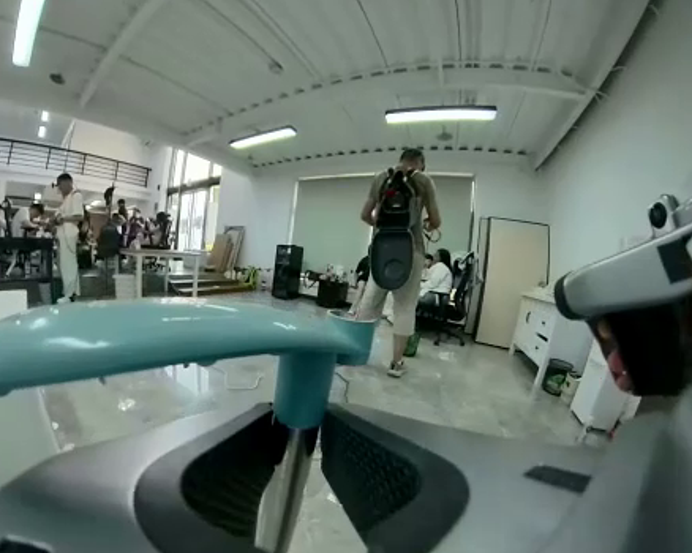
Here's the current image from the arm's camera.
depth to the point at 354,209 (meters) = 4.714
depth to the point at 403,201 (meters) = 1.776
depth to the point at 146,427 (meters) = 0.752
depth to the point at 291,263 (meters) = 4.642
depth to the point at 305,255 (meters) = 5.060
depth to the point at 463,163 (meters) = 3.960
